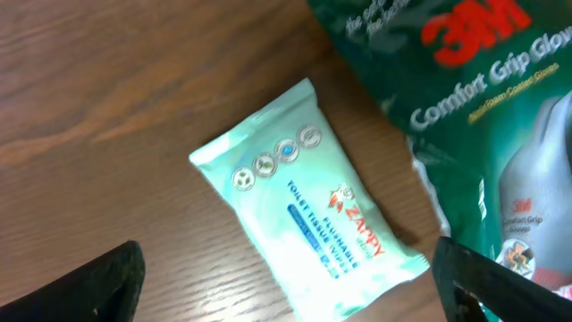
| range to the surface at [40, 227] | 20 cm |
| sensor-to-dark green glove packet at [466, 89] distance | 15 cm |
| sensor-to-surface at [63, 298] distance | 7 cm |
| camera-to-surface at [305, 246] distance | 18 cm |
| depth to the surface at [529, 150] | 16 cm |
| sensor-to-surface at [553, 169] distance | 16 cm |
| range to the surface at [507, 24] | 16 cm |
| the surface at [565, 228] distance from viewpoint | 16 cm |
